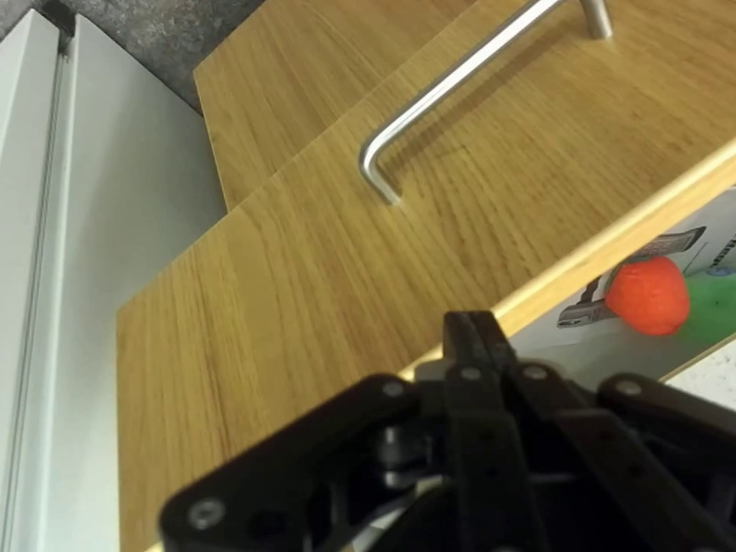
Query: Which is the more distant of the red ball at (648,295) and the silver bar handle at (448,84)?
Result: red ball
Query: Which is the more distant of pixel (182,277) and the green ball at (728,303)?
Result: green ball at (728,303)
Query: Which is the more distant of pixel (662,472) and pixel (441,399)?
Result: pixel (441,399)
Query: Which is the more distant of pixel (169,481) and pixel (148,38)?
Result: pixel (148,38)
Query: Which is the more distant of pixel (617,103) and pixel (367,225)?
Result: pixel (367,225)
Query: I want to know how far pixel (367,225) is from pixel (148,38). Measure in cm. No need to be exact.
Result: 77
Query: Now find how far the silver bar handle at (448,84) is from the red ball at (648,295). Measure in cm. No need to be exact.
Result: 25
